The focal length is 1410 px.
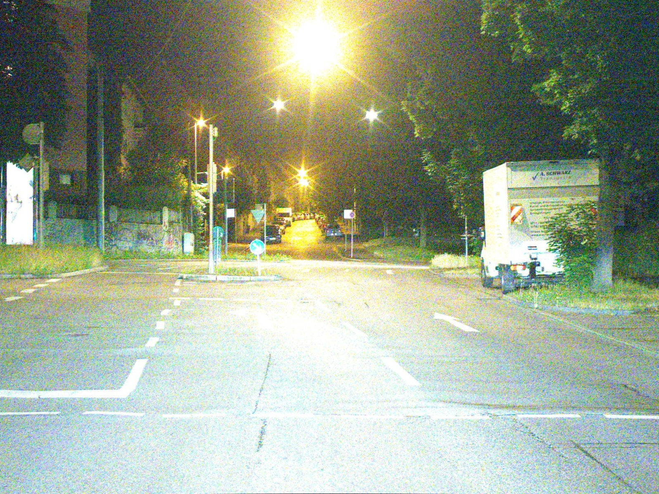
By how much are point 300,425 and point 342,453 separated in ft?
3.99

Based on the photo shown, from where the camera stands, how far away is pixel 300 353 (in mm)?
17097

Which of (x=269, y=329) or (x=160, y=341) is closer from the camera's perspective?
(x=160, y=341)

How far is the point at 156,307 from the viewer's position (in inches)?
1021

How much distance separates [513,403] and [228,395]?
2601 millimetres

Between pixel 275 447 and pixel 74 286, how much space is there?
76.6 ft

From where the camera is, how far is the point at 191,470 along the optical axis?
9.01 m

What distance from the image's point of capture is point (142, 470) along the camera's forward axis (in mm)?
8930

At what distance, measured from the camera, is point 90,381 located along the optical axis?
46.0ft

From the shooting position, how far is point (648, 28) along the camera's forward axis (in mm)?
28287

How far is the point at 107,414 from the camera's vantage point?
37.7ft

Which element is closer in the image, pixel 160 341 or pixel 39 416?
pixel 39 416

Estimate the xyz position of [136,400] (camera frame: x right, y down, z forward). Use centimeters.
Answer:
(-171, 135, 1249)

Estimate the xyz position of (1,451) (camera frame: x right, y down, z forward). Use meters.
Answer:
(-2.23, 1.38, 9.58)

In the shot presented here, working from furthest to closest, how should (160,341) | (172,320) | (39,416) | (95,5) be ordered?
(95,5) > (172,320) > (160,341) > (39,416)

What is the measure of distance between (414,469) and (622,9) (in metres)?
18.3

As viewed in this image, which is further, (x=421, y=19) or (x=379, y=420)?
(x=421, y=19)

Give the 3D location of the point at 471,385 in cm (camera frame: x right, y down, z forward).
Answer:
(142, 138, 1408)

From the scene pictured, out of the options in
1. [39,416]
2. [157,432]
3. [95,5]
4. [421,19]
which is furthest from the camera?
[95,5]

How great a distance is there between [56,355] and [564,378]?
5.97 meters

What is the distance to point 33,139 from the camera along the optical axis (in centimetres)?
4967

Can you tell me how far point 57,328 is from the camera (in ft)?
67.5

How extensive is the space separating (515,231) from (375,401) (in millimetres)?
20487
